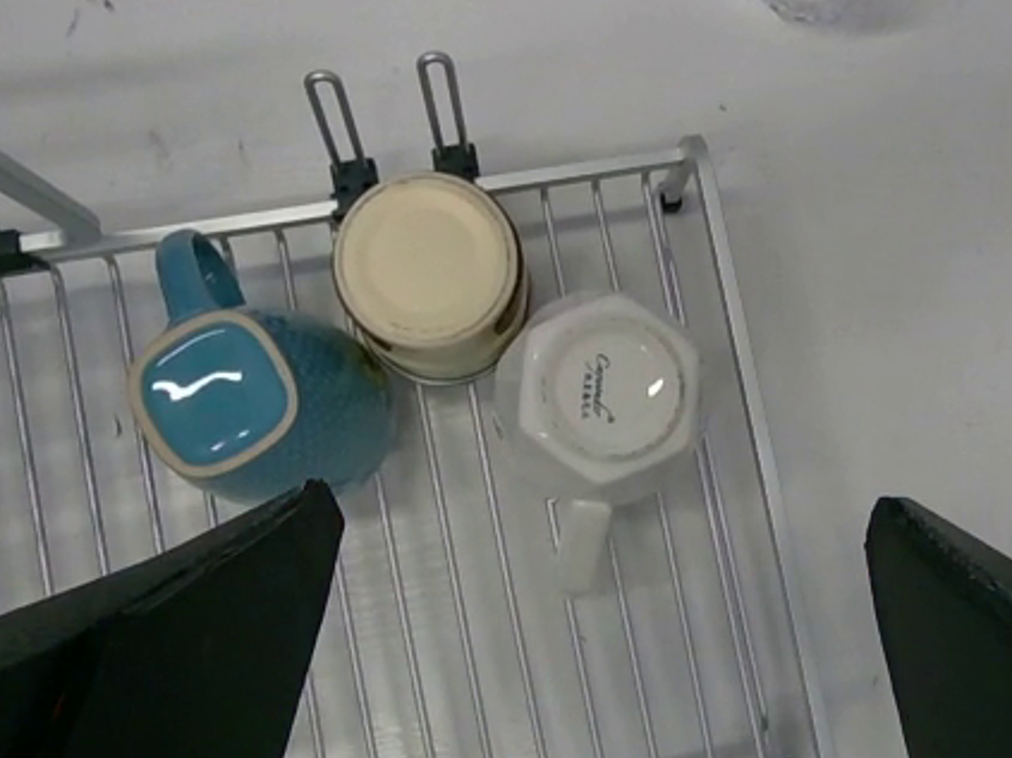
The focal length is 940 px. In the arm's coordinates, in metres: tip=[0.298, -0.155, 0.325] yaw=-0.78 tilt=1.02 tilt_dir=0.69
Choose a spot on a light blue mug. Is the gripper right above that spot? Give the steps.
Light blue mug: pixel (254, 400)
Going straight down, the gripper lands at: (530, 518)
Gap right in the picture ~ -0.095 m
Gap up in the picture ~ 0.036 m
Picture right, in the arm's axes = (cos(yaw), sin(yaw)) = (cos(-0.78), sin(-0.78)) = (0.711, -0.703)
Picture up, in the arm's axes = (-sin(yaw), cos(yaw)) = (0.703, 0.711)
Move = gap right * picture right + gap up * picture up = -0.095 * (0.711, -0.703) + 0.036 * (0.703, 0.711) = (-0.042, 0.092) m
Target = tip + move = (0.298, -0.155) + (-0.042, 0.092) = (0.256, -0.063) m
Distance to move = sqrt((-0.042)**2 + 0.092**2) = 0.101 m
Lined up (within 0.02 m)? 0.101 >= 0.02, so no
